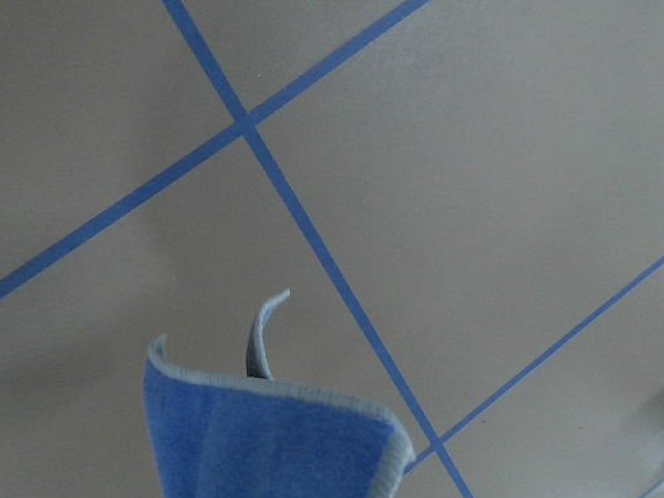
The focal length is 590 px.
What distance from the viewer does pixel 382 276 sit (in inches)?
19.73

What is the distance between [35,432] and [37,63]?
0.249 metres

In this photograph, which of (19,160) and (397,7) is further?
(397,7)

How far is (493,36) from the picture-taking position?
1.531 feet

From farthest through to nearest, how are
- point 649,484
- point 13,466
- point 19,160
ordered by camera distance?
point 649,484 > point 13,466 > point 19,160

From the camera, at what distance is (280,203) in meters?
0.435

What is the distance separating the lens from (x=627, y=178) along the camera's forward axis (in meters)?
0.596

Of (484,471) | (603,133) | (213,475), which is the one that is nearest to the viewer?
(213,475)

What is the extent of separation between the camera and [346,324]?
503 mm

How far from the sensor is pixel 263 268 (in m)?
0.447

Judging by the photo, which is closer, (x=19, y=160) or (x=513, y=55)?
(x=19, y=160)

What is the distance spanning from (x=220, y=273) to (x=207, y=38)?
16.1cm

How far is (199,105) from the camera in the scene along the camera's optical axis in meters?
0.384

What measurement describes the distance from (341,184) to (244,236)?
3.32 inches

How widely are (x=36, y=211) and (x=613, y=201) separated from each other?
1.706ft

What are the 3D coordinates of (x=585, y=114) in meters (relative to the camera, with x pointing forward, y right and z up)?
(0.540, 0.227, 0.121)

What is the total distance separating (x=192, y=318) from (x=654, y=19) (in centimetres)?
47.5

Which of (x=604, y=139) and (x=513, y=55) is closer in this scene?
(x=513, y=55)

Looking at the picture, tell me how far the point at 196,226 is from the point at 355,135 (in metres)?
0.135

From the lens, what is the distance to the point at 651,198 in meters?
0.626

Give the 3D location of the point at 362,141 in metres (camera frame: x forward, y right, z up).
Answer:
(0.448, 0.022, 0.081)

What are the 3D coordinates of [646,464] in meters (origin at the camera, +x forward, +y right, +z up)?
(0.835, 0.445, -0.304)

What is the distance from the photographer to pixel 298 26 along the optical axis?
0.396m
